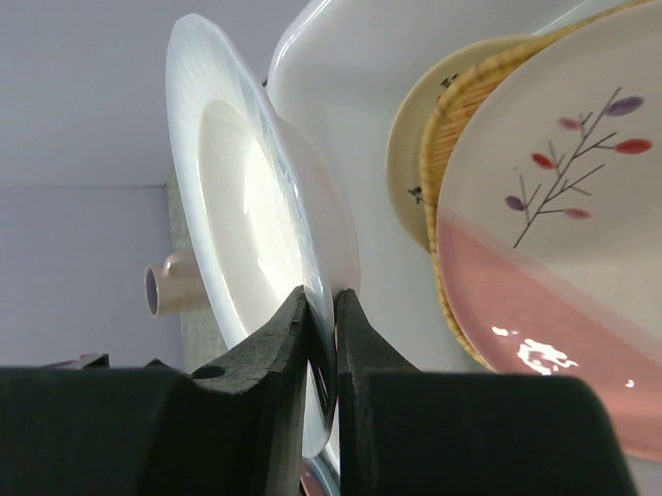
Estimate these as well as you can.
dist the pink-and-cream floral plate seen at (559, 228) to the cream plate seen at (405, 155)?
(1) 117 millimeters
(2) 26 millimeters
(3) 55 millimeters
(1) 117 millimeters

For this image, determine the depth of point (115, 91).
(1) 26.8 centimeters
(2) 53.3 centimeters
(2) 53.3 centimeters

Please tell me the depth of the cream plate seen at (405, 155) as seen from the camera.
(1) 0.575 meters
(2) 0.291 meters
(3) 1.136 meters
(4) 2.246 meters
(2) 0.291 meters

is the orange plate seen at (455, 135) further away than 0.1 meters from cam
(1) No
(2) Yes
(2) Yes

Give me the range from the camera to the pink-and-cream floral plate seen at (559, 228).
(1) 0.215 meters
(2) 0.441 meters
(1) 0.215 meters

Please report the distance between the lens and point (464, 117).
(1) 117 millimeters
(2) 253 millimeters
(2) 253 millimeters

